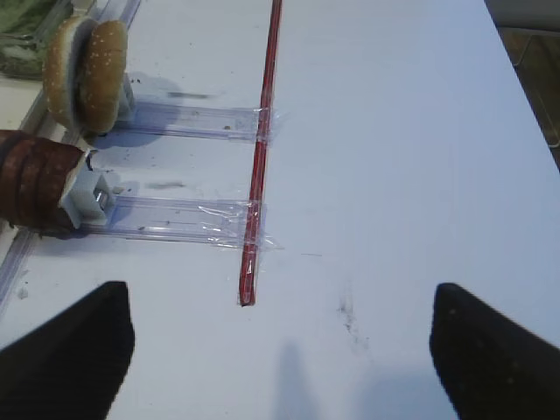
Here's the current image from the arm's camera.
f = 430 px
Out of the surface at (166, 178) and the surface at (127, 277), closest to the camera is the surface at (127, 277).
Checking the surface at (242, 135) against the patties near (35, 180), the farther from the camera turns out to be the surface at (242, 135).
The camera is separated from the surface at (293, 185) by 359 mm.
